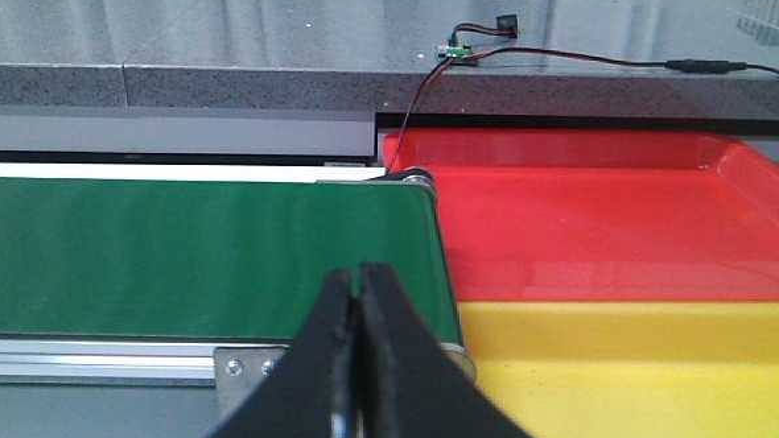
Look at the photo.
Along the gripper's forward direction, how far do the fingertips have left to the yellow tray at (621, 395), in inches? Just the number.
7.1
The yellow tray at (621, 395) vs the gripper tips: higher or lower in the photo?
lower
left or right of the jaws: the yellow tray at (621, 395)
right
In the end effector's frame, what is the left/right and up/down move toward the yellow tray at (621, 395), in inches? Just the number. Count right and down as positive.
5.4, 7.0
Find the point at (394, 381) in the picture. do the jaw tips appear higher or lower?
higher
